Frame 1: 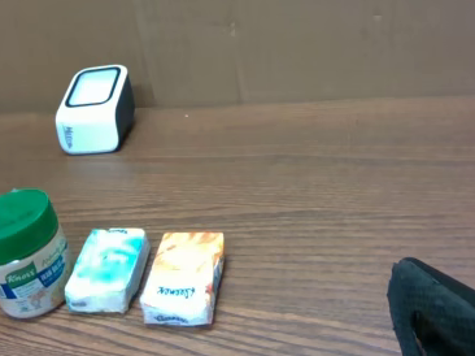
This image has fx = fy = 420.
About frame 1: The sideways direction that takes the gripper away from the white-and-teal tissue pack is right.
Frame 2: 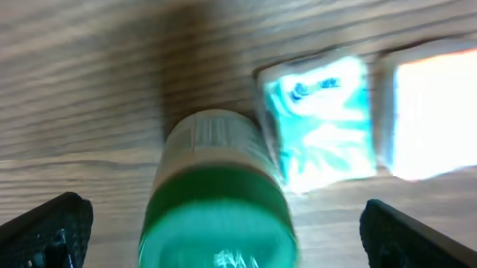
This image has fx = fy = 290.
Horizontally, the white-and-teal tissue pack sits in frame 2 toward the right.
